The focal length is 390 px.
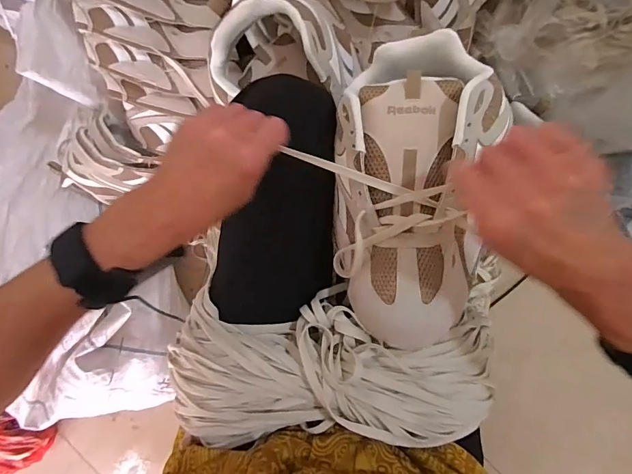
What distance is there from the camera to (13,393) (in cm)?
25.1

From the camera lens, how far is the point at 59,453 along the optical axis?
0.78 metres

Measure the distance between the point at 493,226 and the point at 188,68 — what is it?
45.3cm

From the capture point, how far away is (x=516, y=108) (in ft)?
1.91

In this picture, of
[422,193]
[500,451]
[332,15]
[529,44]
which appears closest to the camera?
[422,193]

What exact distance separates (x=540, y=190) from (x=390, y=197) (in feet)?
0.42

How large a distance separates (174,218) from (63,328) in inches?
3.89

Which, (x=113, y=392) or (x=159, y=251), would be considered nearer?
(x=159, y=251)

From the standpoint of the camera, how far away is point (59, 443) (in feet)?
2.56

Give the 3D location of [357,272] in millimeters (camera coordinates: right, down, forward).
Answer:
(37, 31, 350)

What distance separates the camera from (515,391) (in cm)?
72.6

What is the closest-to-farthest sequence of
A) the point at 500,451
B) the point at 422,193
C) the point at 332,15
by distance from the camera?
the point at 422,193 < the point at 332,15 < the point at 500,451

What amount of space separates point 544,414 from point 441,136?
0.63 meters

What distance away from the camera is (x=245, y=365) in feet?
1.13

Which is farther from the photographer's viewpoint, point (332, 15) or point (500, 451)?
point (500, 451)

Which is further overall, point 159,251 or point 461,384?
point 461,384

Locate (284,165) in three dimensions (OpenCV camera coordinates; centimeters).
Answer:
(-2.8, -6.3, 34.9)

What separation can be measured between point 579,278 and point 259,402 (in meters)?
0.27

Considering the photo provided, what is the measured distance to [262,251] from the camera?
36.6cm

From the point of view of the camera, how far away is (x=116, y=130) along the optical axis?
2.087 ft

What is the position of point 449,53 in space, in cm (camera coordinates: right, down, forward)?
(11.2, -15.3, 33.0)

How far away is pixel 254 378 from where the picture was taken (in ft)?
1.14

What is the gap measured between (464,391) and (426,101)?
24.6 cm
